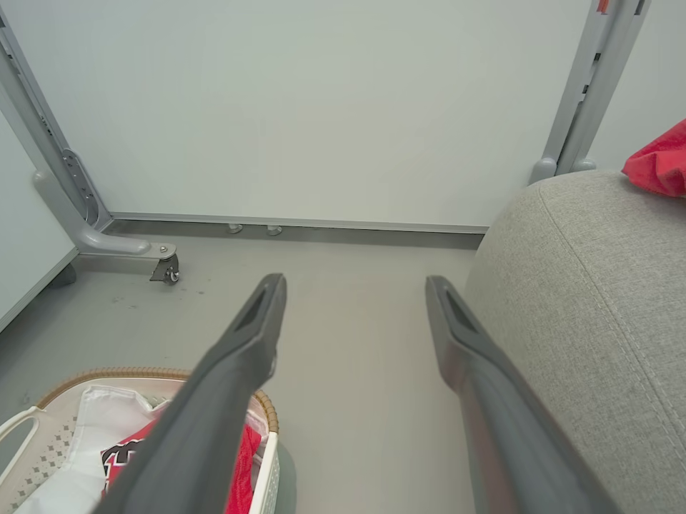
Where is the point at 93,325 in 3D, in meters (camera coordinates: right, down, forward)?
(-0.490, 0.135, 0.678)

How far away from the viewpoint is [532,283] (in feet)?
1.065

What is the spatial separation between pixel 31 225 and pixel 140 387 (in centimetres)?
43.0

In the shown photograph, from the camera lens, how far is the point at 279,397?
556 mm

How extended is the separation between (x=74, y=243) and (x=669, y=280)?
3.029 feet

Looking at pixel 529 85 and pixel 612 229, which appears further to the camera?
pixel 529 85

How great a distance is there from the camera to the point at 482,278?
428 mm

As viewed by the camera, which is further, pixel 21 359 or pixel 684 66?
pixel 21 359

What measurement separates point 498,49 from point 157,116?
2.013 feet

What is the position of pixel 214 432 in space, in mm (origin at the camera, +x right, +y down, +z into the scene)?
(-24, 33, 64)

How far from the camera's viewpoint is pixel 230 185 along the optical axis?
0.751m

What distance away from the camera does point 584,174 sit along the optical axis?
38.8cm

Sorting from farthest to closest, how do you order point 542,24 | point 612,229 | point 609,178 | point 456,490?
point 542,24 > point 456,490 > point 609,178 > point 612,229

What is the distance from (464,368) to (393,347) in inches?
22.03

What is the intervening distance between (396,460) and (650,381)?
35.9 centimetres

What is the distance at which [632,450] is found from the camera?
0.201m

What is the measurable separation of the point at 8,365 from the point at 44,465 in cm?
34.1

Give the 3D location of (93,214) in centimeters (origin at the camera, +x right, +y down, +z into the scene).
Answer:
(-58.5, -9.9, 80.9)

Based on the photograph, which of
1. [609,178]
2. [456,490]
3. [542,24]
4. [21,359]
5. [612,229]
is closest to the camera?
[612,229]

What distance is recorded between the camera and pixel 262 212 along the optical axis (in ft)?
2.587

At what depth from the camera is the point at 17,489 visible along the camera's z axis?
0.363 m

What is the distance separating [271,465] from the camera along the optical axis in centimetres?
34.0

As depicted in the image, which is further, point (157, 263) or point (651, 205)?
point (157, 263)
